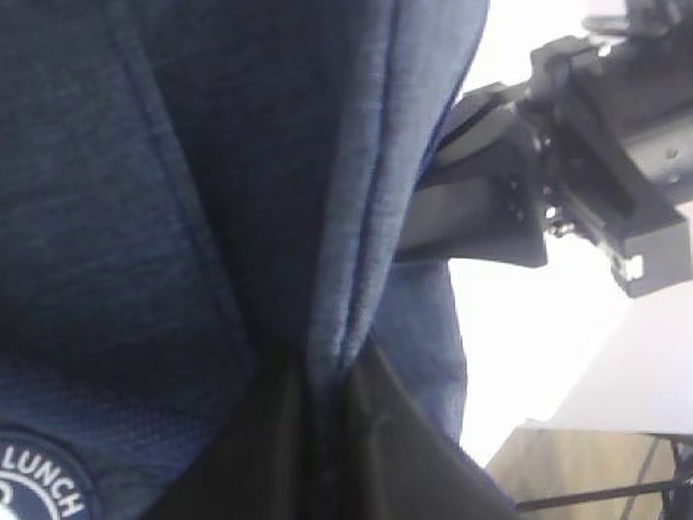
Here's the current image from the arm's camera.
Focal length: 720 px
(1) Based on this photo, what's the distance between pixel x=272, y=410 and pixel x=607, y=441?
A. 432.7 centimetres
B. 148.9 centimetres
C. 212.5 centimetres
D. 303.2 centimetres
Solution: D.
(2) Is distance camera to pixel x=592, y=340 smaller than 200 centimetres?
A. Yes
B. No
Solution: A.
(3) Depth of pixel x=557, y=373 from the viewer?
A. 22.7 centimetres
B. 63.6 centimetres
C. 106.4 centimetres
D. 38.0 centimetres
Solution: B.
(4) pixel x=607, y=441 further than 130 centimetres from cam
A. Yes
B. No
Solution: A.
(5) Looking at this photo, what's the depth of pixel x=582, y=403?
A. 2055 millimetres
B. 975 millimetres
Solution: A.
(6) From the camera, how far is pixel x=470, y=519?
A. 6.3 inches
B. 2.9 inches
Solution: B.
